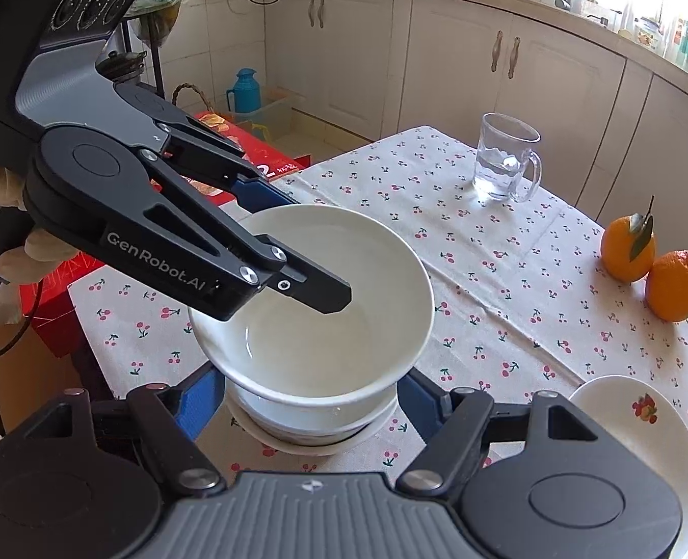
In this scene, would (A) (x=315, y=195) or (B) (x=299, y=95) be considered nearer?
(A) (x=315, y=195)

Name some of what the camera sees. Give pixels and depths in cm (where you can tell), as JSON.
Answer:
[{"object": "white bowl", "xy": [324, 356], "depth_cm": 16.5}, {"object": "stacked bowls", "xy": [310, 424]}]

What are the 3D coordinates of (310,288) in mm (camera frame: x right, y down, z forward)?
(-13, 4, 147)

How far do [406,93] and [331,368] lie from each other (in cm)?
138.4

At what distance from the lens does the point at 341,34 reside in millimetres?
1332

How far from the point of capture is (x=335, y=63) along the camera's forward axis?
1.45 m

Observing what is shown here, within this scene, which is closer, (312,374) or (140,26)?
(312,374)

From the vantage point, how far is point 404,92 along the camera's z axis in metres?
1.31

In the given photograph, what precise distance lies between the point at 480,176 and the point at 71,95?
0.47 metres

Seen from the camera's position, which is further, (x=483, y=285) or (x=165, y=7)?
(x=165, y=7)

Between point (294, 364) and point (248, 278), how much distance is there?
5.9 centimetres

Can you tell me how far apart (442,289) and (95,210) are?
1.021 feet

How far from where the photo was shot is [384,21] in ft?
3.84

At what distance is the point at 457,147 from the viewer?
57.3 centimetres

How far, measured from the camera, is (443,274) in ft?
1.19

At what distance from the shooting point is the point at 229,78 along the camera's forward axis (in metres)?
1.62

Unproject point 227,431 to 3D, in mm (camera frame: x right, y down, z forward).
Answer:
(-79, 105, 238)

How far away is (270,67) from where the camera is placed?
67.83 inches
